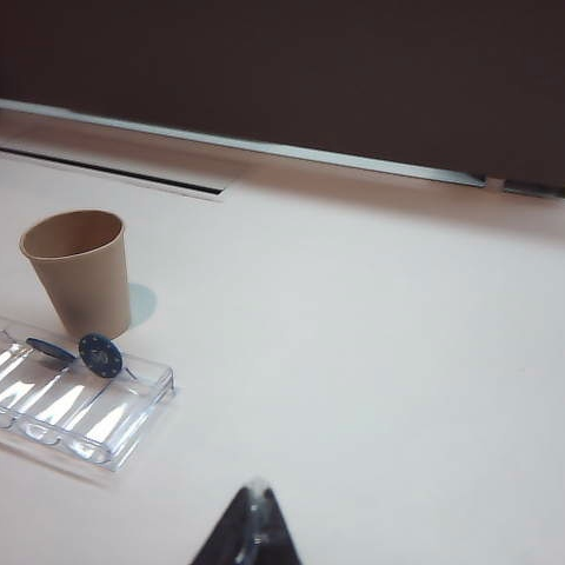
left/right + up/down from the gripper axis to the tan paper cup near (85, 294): 0.173 m to the left and 0.151 m down
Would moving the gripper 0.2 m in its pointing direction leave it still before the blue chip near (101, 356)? Yes
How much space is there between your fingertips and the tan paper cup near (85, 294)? 0.372 m
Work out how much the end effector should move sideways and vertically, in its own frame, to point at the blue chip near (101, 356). 0.150 m to the left and 0.177 m down
